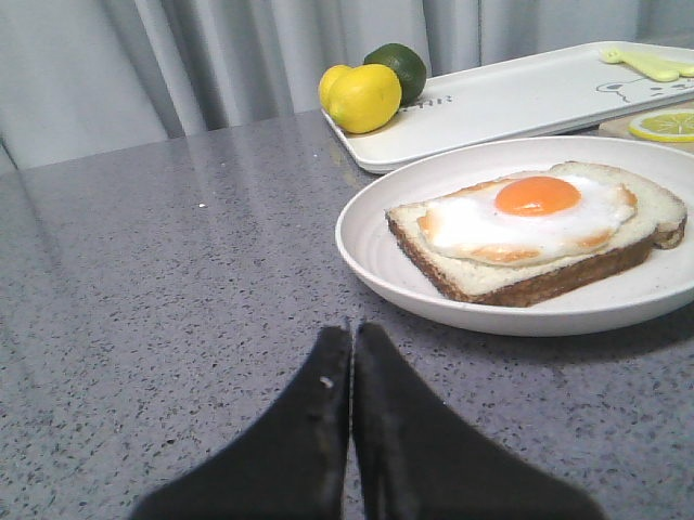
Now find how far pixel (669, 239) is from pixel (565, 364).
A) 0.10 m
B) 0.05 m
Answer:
A
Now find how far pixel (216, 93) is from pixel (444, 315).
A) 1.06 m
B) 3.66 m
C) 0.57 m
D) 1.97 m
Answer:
C
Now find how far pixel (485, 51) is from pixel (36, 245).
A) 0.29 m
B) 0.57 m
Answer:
B
